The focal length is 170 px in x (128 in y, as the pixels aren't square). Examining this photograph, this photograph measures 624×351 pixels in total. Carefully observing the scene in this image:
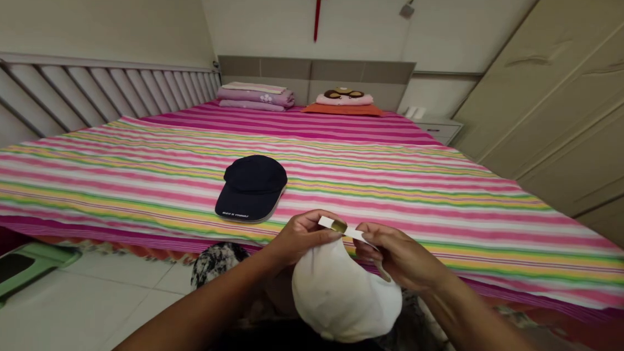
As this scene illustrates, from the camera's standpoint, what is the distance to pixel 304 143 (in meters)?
0.914

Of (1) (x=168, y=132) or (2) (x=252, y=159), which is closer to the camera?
(2) (x=252, y=159)

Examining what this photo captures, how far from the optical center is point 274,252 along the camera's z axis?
22.6cm

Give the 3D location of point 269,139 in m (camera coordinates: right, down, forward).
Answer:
(-0.235, -0.259, 0.927)

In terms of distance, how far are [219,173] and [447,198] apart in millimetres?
780

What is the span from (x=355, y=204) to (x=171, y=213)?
0.512m

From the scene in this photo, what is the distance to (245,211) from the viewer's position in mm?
440

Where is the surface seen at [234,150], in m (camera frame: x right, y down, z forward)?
(-0.351, -0.149, 0.759)

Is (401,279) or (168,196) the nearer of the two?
(401,279)

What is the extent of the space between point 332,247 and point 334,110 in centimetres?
161.0

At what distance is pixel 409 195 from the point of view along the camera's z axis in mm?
586

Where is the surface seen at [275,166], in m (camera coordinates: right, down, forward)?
(-0.104, -0.036, 0.487)

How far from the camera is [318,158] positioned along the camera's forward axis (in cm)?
76.5

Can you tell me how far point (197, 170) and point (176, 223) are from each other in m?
0.272

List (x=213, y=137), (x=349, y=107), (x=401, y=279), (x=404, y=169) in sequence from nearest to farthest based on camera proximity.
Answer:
(x=401, y=279)
(x=404, y=169)
(x=213, y=137)
(x=349, y=107)

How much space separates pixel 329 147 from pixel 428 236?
626mm

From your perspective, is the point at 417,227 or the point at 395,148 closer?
the point at 417,227

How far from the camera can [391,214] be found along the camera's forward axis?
497 millimetres

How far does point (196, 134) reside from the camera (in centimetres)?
93.1

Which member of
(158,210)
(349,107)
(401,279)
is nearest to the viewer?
(401,279)

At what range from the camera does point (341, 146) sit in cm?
92.6

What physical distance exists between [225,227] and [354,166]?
53.1cm

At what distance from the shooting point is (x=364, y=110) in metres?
1.558
